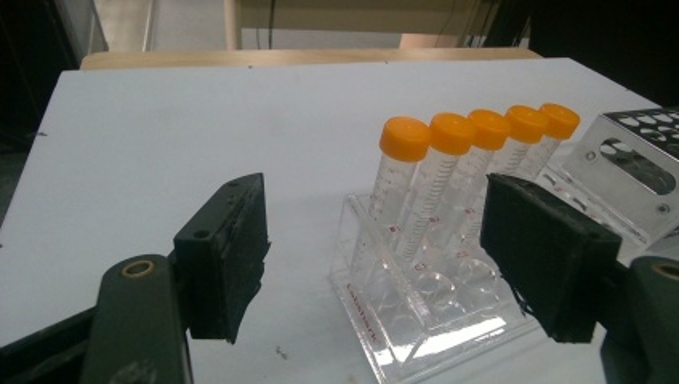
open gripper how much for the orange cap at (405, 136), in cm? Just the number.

1.9

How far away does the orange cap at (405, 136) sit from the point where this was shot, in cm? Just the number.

14.3

